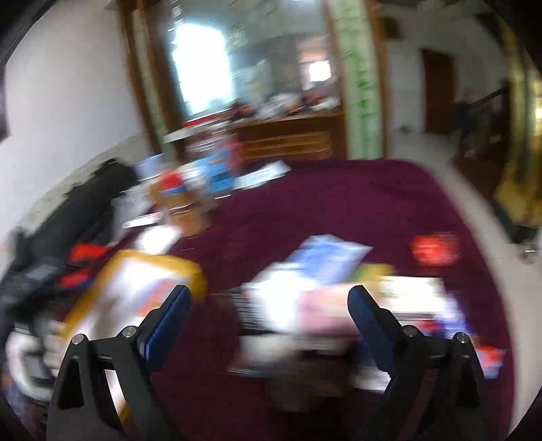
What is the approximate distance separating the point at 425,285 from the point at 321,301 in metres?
0.144

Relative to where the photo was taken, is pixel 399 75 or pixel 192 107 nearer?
pixel 192 107

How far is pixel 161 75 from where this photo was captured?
1.089m

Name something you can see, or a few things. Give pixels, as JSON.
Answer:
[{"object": "black bag", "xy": [85, 200]}]

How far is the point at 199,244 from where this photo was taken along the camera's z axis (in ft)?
1.366

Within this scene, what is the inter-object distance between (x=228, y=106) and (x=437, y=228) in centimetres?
133.8

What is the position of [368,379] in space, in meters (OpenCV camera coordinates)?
(0.099, 0.151, 0.151)

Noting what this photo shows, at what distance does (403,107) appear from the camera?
301.1 centimetres

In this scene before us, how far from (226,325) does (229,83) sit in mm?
1459

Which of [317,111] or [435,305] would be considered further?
[317,111]

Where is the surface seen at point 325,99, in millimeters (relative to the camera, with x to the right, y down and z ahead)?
(317, -744, 1014)

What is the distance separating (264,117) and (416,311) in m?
1.186

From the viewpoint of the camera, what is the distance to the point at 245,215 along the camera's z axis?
0.471 m

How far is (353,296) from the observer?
0.101 metres

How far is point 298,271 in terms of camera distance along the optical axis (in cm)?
30.0

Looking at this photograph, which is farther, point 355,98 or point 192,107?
point 192,107

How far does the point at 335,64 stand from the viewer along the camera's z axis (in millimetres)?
814

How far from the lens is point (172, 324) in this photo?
0.083 meters
